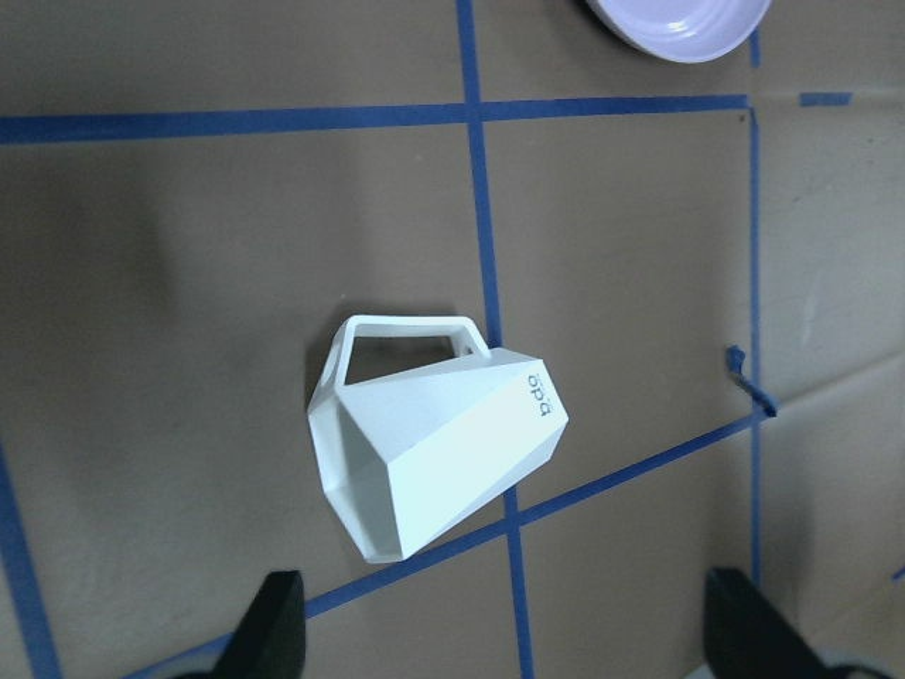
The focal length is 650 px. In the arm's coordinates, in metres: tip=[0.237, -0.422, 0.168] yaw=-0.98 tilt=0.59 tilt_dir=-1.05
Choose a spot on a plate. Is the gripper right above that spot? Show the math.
Plate: pixel (686, 31)
Spot straight below the gripper: (269, 419)
Gap right in the image ≈ 0.269 m
Gap up in the image ≈ 0.213 m
Image right, in the arm's axes = (cos(yaw), sin(yaw)) = (cos(-0.98), sin(-0.98)) = (0.557, -0.830)
Image up, in the arm's axes = (-sin(yaw), cos(yaw)) = (0.830, 0.557)
Move = gap right · image right + gap up · image up = 0.269 · (0.557, -0.830) + 0.213 · (0.830, 0.557) = (0.327, -0.105) m
Goal = tip + move = (0.237, -0.422) + (0.327, -0.105) = (0.564, -0.527) m
Length of the move = √(0.327² + (-0.105)²) = 0.343 m
Lined up (within 0.02 m)? 0.343 ≥ 0.02, so no
